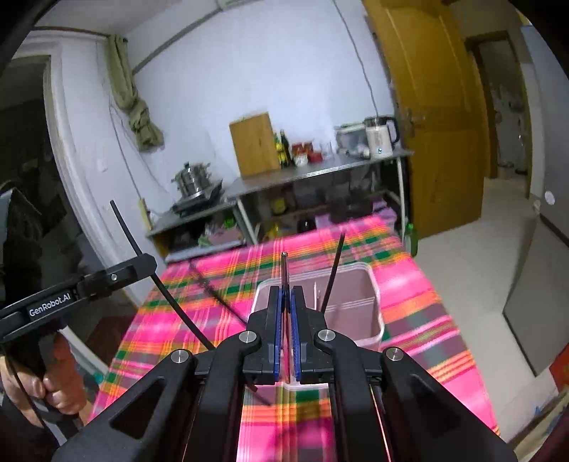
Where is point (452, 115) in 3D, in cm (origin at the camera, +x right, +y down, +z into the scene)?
(118.8, -87.0, 100.2)

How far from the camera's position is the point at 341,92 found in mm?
1312

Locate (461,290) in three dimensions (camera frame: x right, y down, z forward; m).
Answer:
(1.092, 0.314, 0.984)

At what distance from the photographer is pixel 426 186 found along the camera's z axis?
4.161 ft

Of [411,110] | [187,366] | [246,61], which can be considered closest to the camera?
[187,366]

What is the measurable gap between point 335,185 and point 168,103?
150.6 cm

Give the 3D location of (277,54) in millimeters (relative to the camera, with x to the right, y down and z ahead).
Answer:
(-43, -1355, 1183)

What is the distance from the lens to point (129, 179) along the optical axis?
1243 mm

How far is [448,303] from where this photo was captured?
96.1 cm

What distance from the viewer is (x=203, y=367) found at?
65 millimetres

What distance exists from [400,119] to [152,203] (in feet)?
6.101

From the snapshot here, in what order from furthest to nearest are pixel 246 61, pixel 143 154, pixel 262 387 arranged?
1. pixel 143 154
2. pixel 246 61
3. pixel 262 387

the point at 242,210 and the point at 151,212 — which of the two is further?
the point at 151,212

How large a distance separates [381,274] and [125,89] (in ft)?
6.267

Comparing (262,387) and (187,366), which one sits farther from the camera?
(262,387)

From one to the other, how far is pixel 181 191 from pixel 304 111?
1056mm

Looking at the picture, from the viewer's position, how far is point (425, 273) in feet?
3.954

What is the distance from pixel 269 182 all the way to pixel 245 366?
1268 millimetres

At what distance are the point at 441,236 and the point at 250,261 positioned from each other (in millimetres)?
1586

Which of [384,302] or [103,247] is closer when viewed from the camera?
[384,302]

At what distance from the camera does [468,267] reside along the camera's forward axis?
108.5 cm

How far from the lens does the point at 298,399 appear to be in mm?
254

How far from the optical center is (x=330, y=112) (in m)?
1.396
